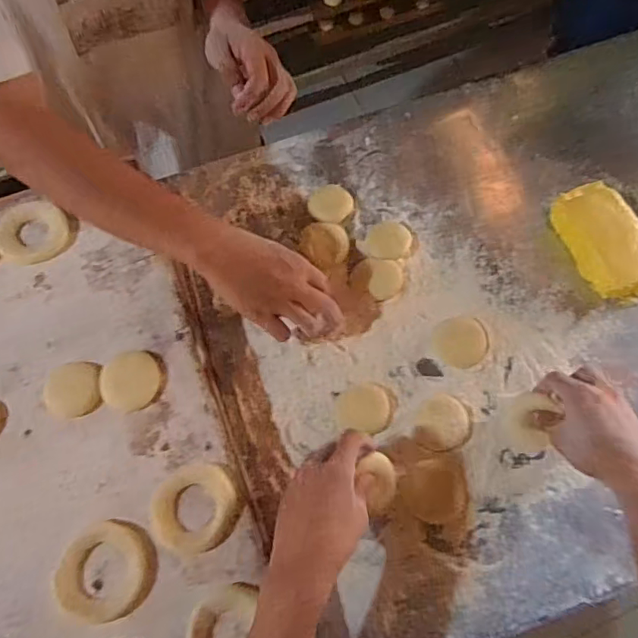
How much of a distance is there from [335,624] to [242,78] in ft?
1.96

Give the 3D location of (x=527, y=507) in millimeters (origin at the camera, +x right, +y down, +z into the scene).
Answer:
(214, 193, 556)

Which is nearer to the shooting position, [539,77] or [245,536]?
[245,536]

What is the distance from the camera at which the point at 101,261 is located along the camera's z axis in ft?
2.06

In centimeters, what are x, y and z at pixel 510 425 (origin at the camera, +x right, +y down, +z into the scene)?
(21.0, 11.5, 58.9)

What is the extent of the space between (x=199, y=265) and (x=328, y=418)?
22.0cm

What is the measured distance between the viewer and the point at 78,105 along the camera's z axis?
0.70m

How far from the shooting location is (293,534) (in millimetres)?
442

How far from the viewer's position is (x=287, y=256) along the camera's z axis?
0.56 metres

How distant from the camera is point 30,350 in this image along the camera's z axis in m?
0.59

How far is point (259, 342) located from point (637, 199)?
1.684 feet

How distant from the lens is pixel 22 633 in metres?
0.49

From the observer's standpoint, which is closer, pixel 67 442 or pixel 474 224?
pixel 67 442

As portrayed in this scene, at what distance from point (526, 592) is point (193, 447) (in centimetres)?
35.2

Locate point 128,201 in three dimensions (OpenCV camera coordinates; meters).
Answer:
(-0.191, -0.118, 0.532)

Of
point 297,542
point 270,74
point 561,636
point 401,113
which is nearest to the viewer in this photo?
point 297,542

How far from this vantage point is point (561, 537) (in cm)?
53.9

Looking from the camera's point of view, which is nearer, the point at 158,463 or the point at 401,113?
the point at 158,463

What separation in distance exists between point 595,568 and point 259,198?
1.856 feet

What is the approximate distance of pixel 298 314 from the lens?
1.876ft

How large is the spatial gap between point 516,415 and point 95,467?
0.45 meters

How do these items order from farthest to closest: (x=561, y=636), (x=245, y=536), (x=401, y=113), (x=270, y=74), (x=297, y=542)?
(x=561, y=636)
(x=401, y=113)
(x=270, y=74)
(x=245, y=536)
(x=297, y=542)

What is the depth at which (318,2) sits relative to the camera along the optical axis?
1.57 meters
